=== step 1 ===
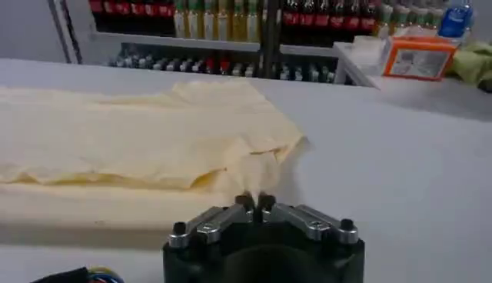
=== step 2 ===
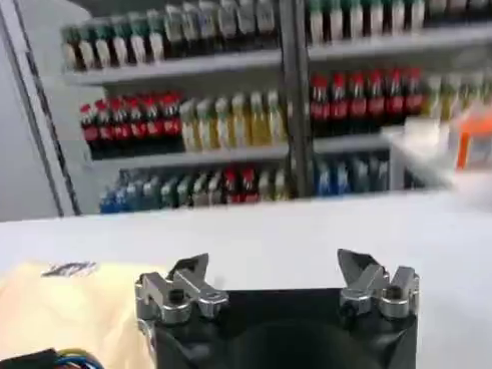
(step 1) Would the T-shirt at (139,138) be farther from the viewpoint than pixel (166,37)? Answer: No.
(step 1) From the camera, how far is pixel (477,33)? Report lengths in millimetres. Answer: Approximately 1184 mm.
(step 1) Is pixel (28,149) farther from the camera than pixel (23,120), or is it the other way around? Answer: Pixel (23,120), it's more distant.
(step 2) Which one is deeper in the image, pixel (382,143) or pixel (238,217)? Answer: Pixel (382,143).
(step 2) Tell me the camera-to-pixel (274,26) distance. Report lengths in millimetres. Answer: It's about 1276 mm away.
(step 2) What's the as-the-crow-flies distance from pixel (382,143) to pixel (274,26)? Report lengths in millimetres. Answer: 614 mm
